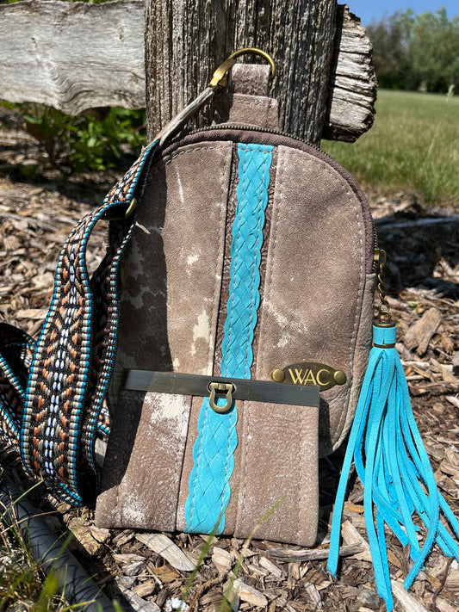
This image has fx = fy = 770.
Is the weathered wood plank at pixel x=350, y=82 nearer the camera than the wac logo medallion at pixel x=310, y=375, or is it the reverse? the wac logo medallion
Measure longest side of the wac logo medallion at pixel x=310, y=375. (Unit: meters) ~0.048 meters
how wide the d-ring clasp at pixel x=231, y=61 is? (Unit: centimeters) ~4.3 centimeters
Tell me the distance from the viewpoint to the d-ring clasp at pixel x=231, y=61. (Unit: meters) ~0.511 meters
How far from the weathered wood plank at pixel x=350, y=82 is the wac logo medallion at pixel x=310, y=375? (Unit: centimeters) ~22.6 centimeters
